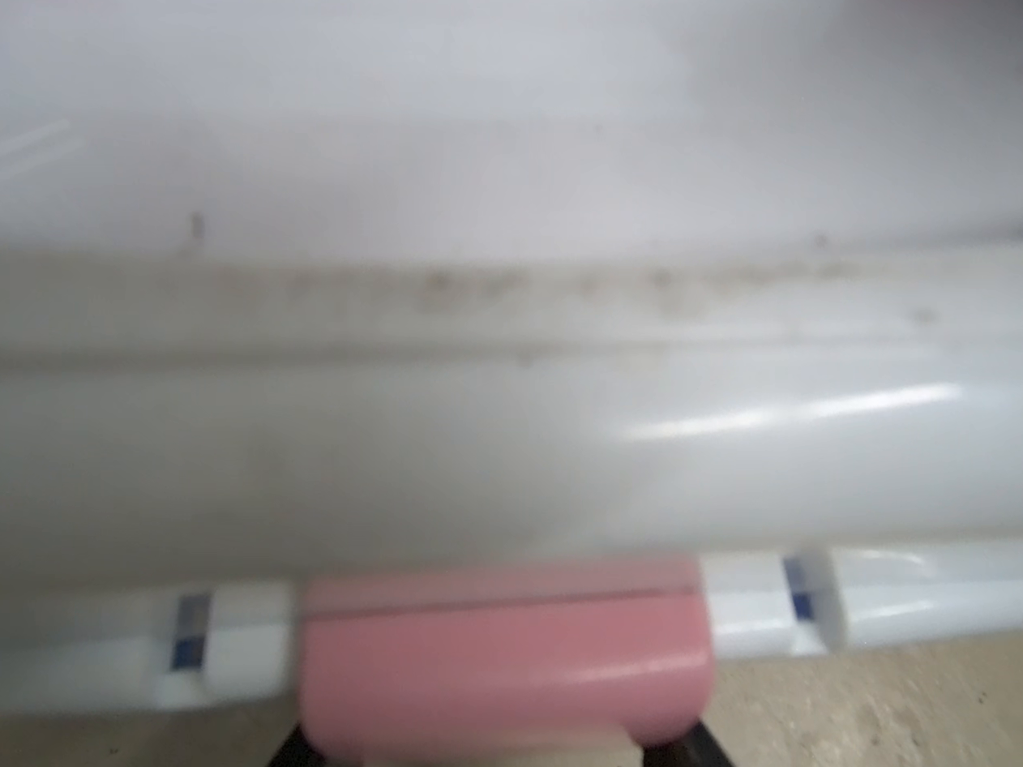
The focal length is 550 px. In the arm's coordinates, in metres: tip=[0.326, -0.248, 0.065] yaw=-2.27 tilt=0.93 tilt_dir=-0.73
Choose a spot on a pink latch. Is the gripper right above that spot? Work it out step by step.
Pink latch: at (504, 668)
Where the gripper would land: (493, 710)
Error right in the image ~ 0.000 m
Error up in the image ~ 0.006 m
Image right, in the arm's axes = (cos(yaw), sin(yaw)) = (cos(-2.27), sin(-2.27)) = (-0.644, -0.765)
Image up, in the arm's axes = (-sin(yaw), cos(yaw)) = (0.765, -0.644)
Move = error right * image right + error up * image up = 0.000 * (-0.644, -0.765) + 0.006 * (0.765, -0.644) = (0.005, -0.004) m
Goal = tip + move = (0.326, -0.248) + (0.005, -0.004) = (0.331, -0.252) m
Distance to move = sqrt(0.005**2 + (-0.004)**2) = 0.006 m
Lined up (within 0.02 m)? 0.006 < 0.02, so yes
